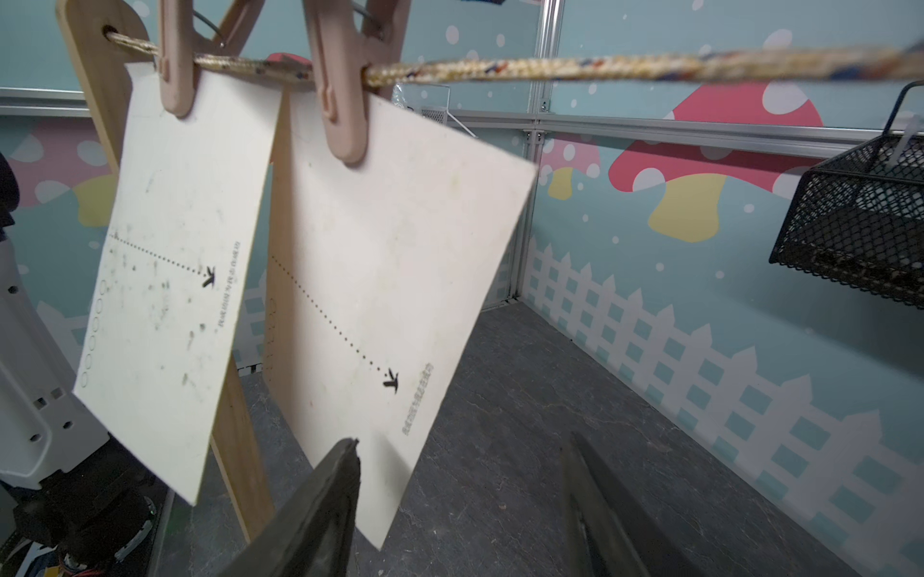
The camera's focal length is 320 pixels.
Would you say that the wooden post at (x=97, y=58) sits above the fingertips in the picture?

Yes.

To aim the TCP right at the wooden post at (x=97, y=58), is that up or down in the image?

Up.

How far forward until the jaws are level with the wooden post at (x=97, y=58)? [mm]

107 millimeters.

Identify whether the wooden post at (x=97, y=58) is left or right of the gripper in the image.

Left.

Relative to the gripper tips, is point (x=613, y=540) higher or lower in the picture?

Lower.

